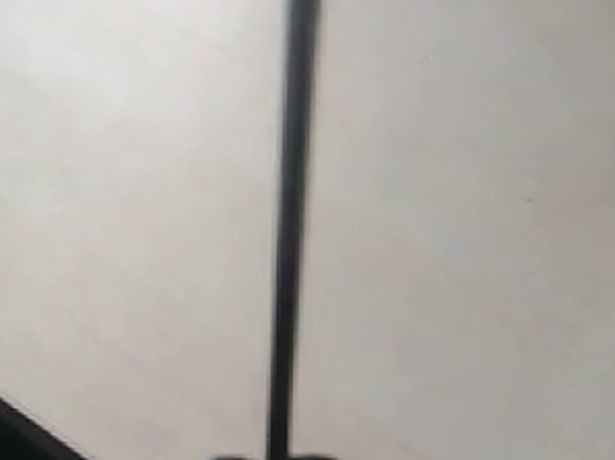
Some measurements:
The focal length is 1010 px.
**So how far away from us is pixel (269, 143) in this picture?**
209 millimetres

**So how far away from us is pixel (502, 77) in this picture?**
189 millimetres

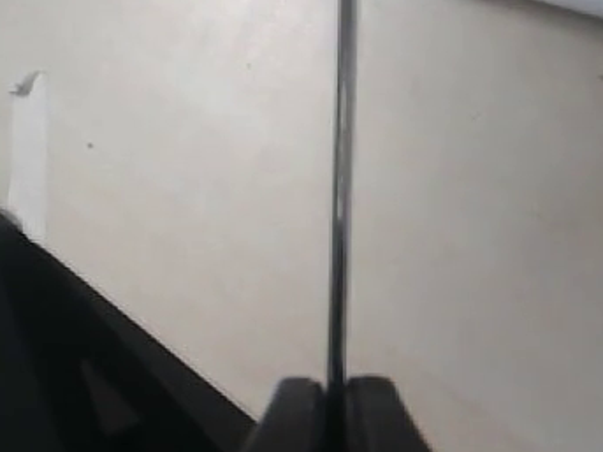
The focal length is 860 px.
**So how far away from us is the skewer at (343, 87) in this picture?**
263 millimetres

**So how far away from us is pixel (152, 115) in this picture?**
304 millimetres

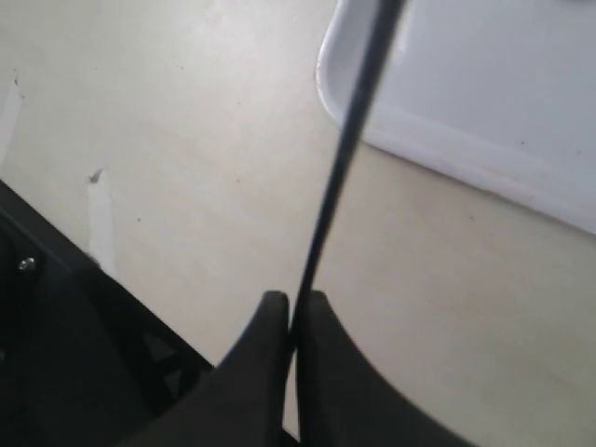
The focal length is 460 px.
**So how far away from us is the rod at (346, 154) in this picture?**
207 millimetres

**So how far away from us is pixel (329, 20) in this picture?**
213 millimetres

